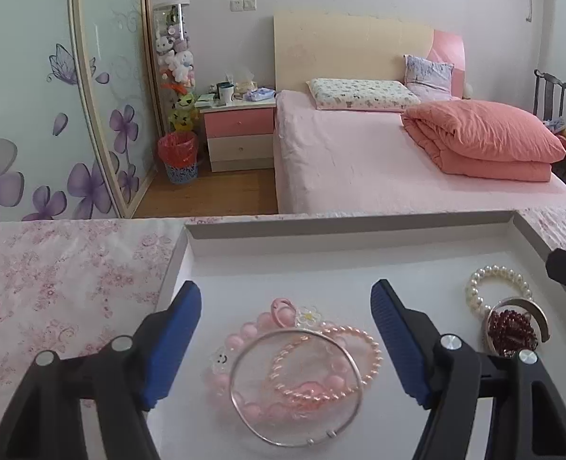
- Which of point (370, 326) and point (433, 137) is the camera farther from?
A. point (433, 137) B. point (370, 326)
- A
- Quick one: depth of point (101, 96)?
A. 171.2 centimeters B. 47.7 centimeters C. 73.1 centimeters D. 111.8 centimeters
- D
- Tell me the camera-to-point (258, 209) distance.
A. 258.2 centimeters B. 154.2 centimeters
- B
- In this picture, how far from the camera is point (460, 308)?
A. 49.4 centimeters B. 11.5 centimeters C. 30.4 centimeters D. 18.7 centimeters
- D
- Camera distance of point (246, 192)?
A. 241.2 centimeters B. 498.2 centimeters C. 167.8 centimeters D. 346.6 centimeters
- C
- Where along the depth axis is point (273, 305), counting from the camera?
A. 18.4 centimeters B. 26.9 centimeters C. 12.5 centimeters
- A
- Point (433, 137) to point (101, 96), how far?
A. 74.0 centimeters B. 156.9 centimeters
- B
